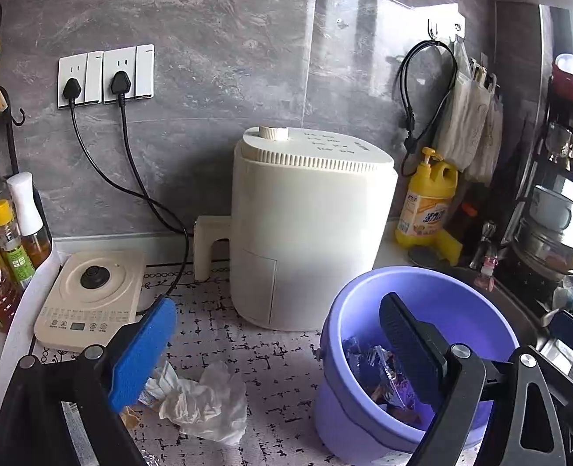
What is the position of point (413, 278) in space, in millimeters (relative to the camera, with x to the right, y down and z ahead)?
(137, 50, 266)

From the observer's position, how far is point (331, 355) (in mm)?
172

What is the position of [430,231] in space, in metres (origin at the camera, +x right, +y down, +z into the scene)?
(0.357, -0.002, 0.602)

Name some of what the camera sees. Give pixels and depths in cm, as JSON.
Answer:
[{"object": "air fryer", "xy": [307, 227], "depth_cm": 28.9}]

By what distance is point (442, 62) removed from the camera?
46.7cm

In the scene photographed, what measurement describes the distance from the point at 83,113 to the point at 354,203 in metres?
0.440

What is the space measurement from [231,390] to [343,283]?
0.193m

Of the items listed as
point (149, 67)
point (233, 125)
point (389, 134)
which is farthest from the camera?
point (389, 134)

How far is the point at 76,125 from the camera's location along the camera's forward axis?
324 millimetres

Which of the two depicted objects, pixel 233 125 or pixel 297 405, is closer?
pixel 297 405

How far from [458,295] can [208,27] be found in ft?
1.665

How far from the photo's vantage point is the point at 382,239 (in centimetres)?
64.9

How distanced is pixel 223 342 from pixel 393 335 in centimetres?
30.6

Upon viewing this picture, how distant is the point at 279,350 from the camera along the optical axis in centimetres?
35.4

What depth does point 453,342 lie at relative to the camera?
0.250m

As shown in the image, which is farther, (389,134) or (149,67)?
(389,134)

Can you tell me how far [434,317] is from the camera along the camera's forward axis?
0.269 m

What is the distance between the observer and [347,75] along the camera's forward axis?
17.12 inches
